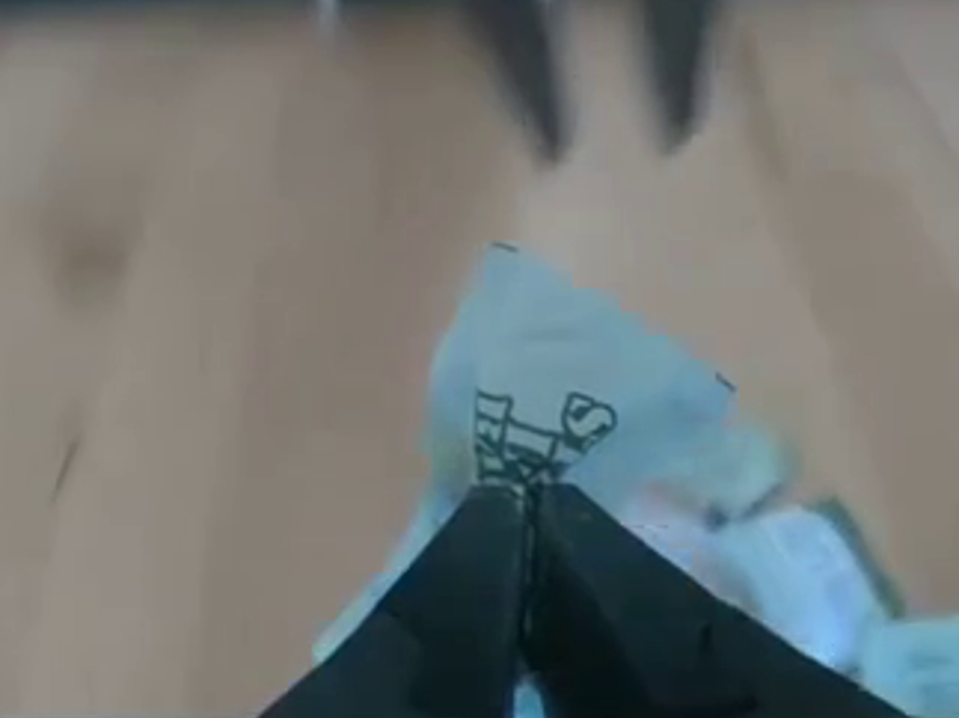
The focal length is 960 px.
The sachet near [556, 393] — how far ahead of the fingertips along the approach axis (m)? Tell me briefly.
0.006 meters ahead.
To aim at the sachet near [556, 393], where should the TCP go, across and up or down (m)? Tell me briefly.
Just 0.004 meters right and 0.017 meters up.
